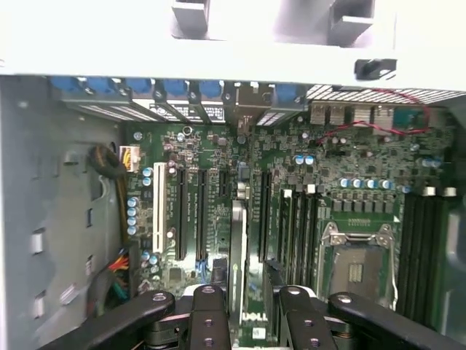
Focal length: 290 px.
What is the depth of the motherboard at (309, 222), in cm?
28.9
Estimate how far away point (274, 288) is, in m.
0.116
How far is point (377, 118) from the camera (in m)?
0.248
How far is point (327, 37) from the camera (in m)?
0.286
